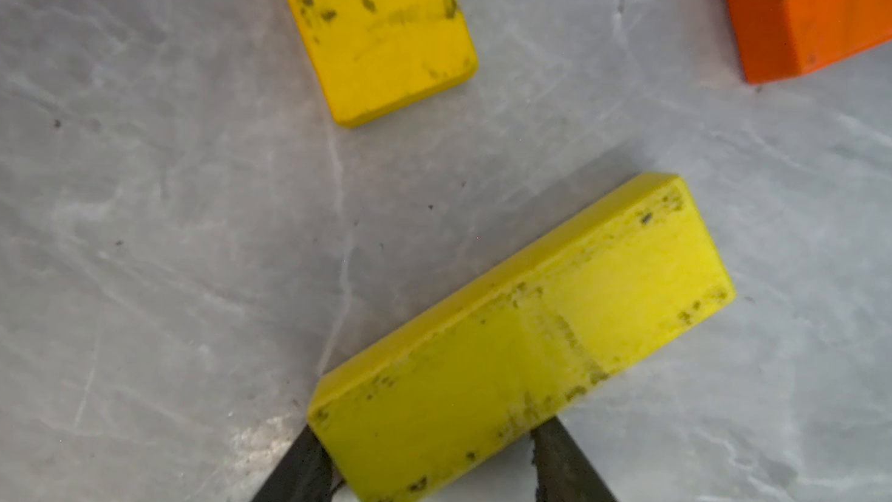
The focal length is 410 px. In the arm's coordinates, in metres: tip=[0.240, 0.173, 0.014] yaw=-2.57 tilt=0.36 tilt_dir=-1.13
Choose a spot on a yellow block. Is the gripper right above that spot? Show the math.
Yellow block: at (575, 309)
Where the gripper would land: (437, 437)
Error right in the picture ~ 0.027 m
Error up in the picture ~ 0.031 m
Picture right, in the arm's axes = (cos(yaw), sin(yaw)) = (cos(-2.57), sin(-2.57)) = (-0.841, -0.541)
Picture up, in the arm's axes = (-sin(yaw), cos(yaw)) = (0.541, -0.841)
Move = error right * picture right + error up * picture up = 0.027 * (-0.841, -0.541) + 0.031 * (0.541, -0.841) = (-0.006, -0.041) m
New position = tip + move = (0.240, 0.173) + (-0.006, -0.041) = (0.234, 0.132) m
Distance to move = sqrt((-0.006)**2 + (-0.041)**2) = 0.041 m
Lined up (within 0.02 m)? 0.041 >= 0.02, so no
